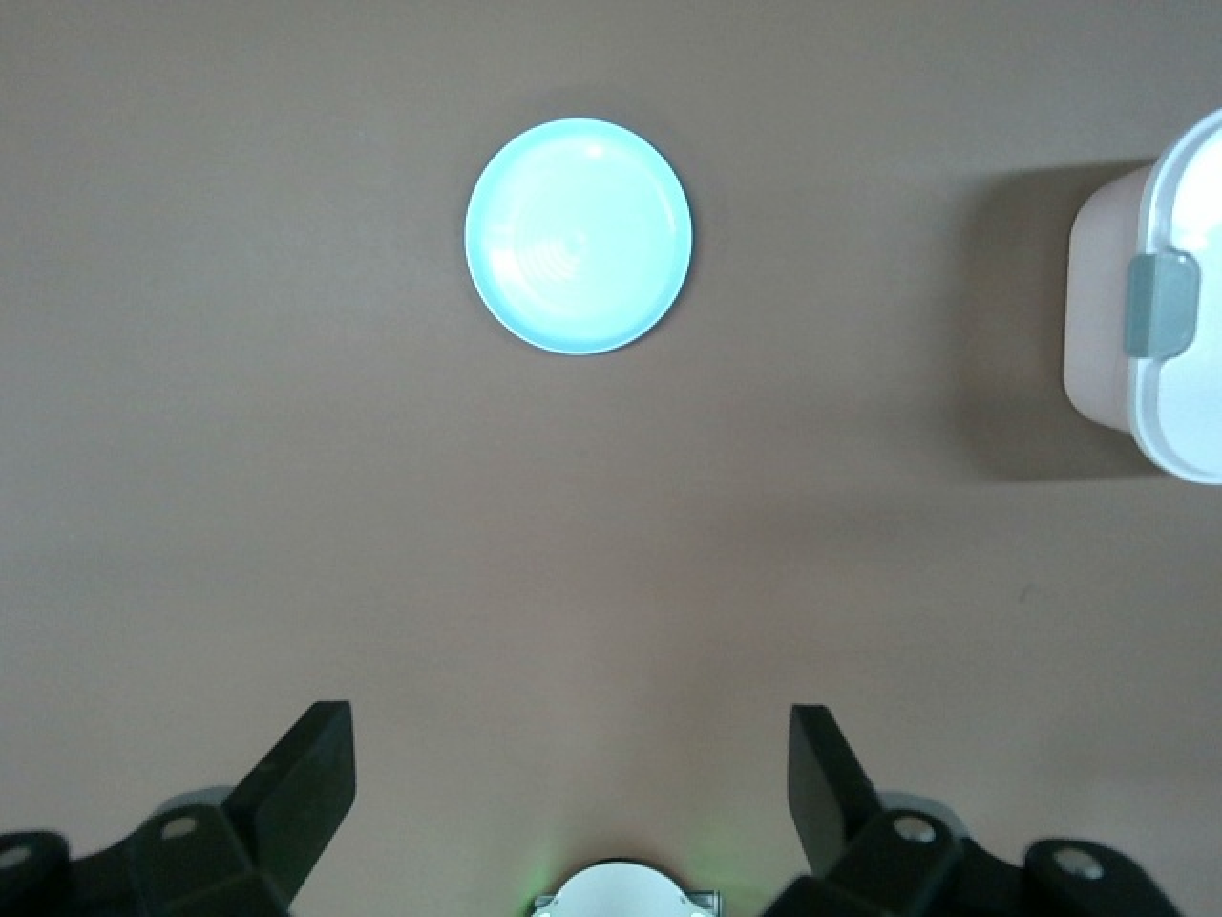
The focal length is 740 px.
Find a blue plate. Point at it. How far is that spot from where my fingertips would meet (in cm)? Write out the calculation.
Where the fingertips would meet: at (570, 746), depth ≈ 16.4 cm
Blue plate: at (579, 218), depth ≈ 61.1 cm
Forward = object depth − fingertip depth = 61.1 − 16.4 = 44.7 cm
Right of the fingertips ≈ -2.1 cm
Down from the fingertips ≈ -26.7 cm
Straight-line distance = √(forward² + right² + down²) = √(44.7² + (-2.1)² + (-26.7)²) = 52.1 cm
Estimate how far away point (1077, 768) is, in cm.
69.6
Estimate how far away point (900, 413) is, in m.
0.638
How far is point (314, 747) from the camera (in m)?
0.131
